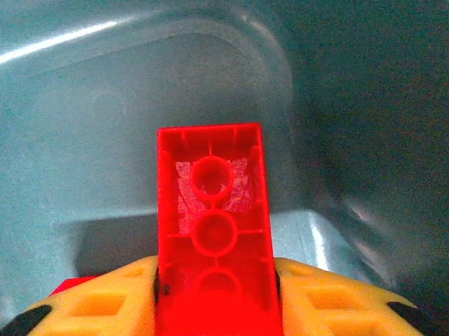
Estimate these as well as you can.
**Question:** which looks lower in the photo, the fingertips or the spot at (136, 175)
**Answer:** the fingertips

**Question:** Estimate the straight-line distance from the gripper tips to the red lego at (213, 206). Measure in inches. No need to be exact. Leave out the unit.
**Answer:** 1

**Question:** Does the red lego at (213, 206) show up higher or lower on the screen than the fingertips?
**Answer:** higher

